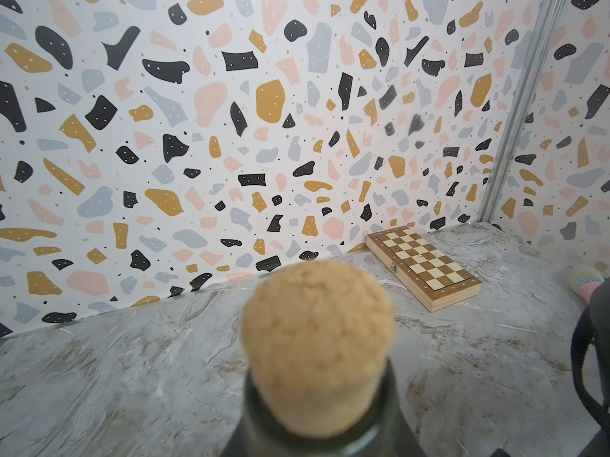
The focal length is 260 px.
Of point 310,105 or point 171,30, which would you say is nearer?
point 171,30

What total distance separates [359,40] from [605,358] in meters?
0.53

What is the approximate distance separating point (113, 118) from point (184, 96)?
0.11 meters

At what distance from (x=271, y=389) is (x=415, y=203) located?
699 mm

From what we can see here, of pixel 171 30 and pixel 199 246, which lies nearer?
pixel 171 30

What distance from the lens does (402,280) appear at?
1.728 feet

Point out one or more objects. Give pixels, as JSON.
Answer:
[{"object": "tan cork", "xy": [318, 347]}]

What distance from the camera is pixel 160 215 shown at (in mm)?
498

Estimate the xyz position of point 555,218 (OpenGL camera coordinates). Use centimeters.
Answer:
(62.7, 2.3, -59.3)

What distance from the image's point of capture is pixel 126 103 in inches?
16.48

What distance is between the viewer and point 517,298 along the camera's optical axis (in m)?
0.47

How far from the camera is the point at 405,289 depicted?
515mm

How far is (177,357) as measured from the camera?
420 mm

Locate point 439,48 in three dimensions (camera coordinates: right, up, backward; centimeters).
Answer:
(27.8, 34.7, -51.8)

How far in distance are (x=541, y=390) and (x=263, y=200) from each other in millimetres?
546

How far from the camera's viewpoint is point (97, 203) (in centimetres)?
46.0

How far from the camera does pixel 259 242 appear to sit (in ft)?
1.92

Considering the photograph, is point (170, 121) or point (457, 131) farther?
point (457, 131)
